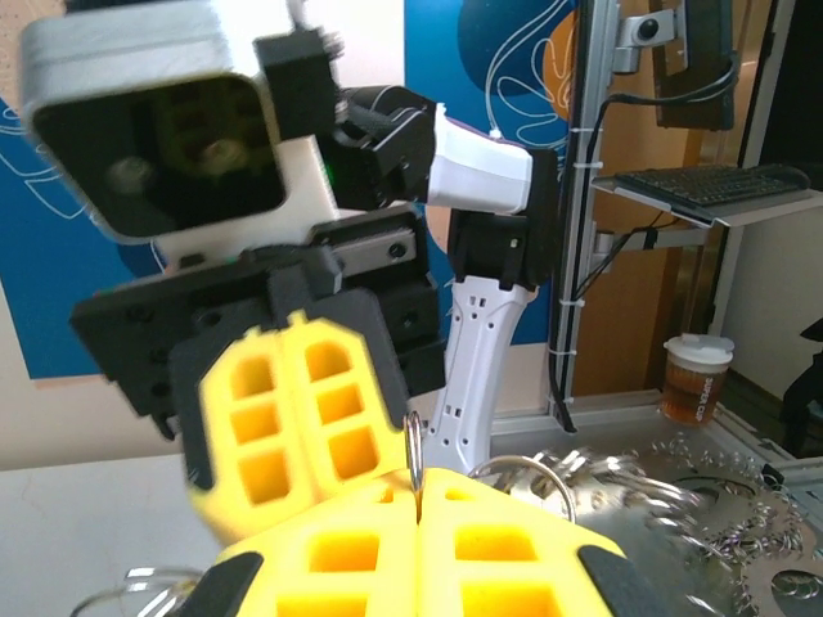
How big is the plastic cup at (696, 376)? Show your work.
Physical size ≈ 14.6 cm
Edges: (692, 426), (700, 336)
Size in the image = √((700 − 692)² + (426 − 336)²) = 90 px
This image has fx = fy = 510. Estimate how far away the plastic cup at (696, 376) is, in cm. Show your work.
Distance from the camera = focal length × physical size ÷ size in the image = 510 × 14.6 ÷ 90 = 82.7 cm
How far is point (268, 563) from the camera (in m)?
0.062
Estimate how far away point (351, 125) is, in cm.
24.5
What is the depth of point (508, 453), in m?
0.750
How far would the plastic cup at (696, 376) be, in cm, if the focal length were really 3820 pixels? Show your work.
Distance from the camera = focal length × physical size ÷ size in the image = 3820 × 14.6 ÷ 90 = 619.7 cm
